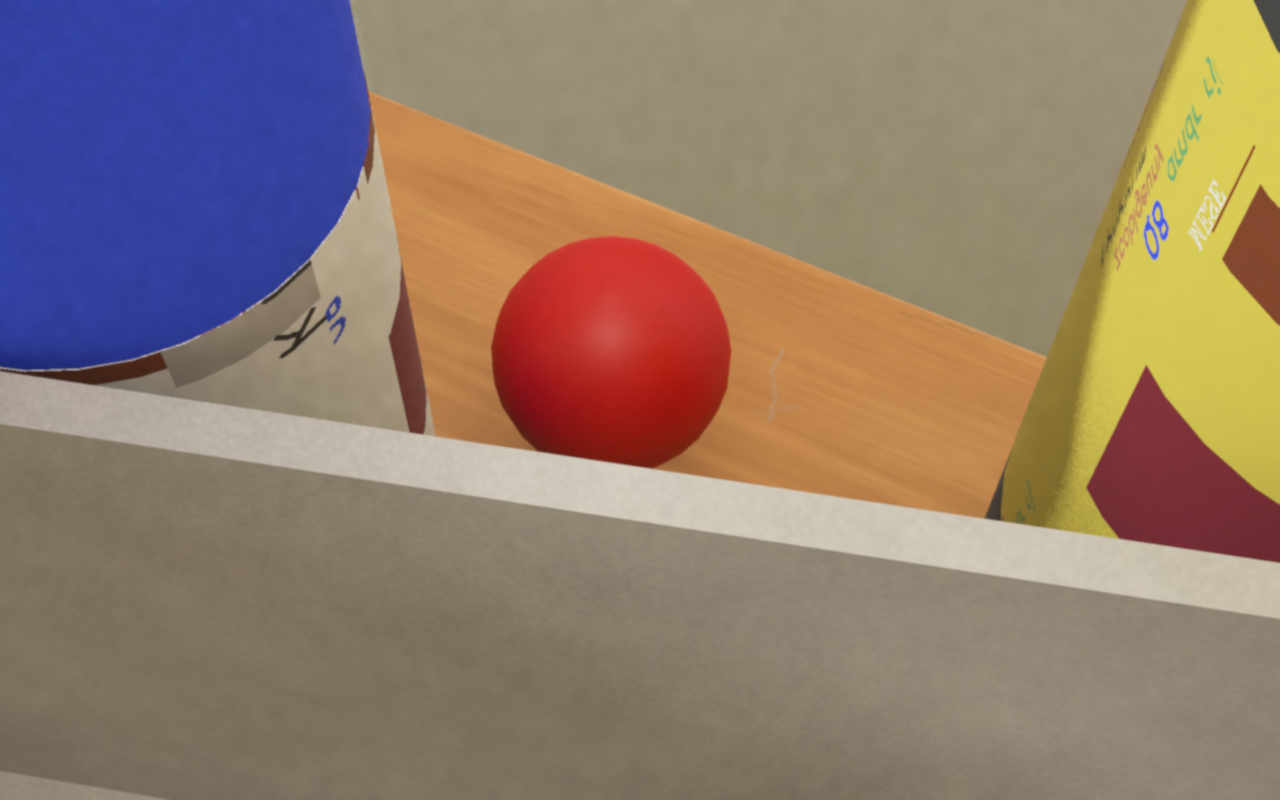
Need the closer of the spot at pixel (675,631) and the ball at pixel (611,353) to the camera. The spot at pixel (675,631) sits closer.
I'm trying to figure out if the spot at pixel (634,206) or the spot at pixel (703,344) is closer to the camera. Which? Going with the spot at pixel (703,344).
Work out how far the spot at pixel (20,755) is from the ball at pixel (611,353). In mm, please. That's roughly 107 millimetres.
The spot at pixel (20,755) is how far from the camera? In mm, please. It's about 251 millimetres away.
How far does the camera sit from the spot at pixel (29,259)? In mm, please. It's roughly 151 millimetres from the lens.
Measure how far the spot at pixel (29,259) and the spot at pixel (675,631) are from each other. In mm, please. Looks like 72 millimetres.
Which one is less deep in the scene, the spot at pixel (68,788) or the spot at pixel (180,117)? The spot at pixel (180,117) sits closer.
